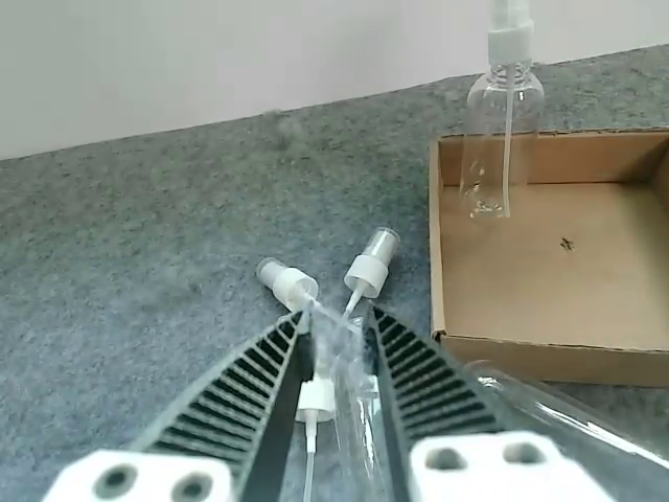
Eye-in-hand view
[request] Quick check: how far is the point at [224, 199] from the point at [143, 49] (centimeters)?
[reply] 22.6 centimeters
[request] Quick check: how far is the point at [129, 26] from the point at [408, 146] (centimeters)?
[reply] 35.4 centimeters
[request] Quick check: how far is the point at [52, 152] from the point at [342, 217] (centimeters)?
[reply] 43.9 centimeters
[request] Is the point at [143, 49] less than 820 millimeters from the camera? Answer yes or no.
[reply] yes
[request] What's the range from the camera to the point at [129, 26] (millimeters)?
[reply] 554 millimeters
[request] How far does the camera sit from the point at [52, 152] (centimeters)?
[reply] 64.3 centimeters
